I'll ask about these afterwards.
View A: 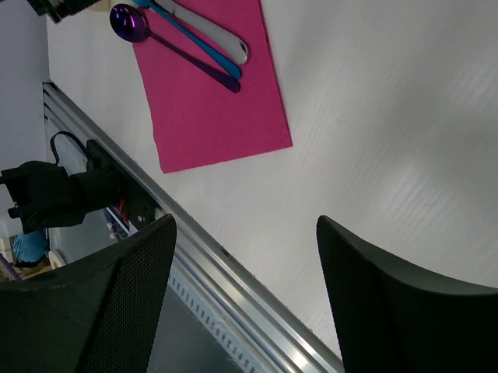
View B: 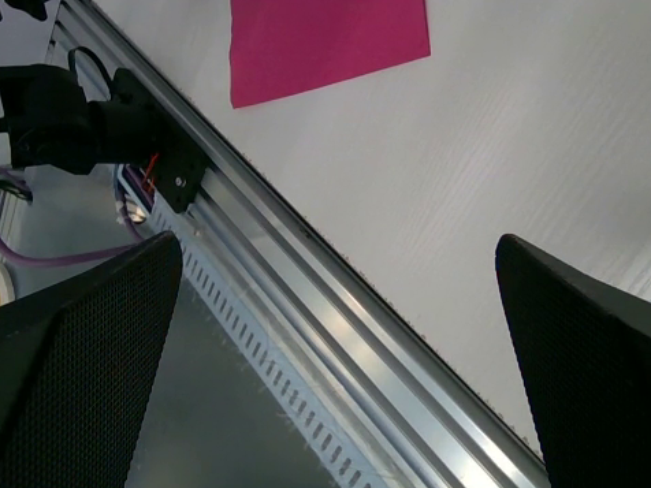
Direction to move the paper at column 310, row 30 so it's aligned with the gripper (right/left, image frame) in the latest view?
Right
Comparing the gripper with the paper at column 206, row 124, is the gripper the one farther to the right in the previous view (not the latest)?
Yes
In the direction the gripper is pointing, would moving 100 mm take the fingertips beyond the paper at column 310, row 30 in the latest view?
No
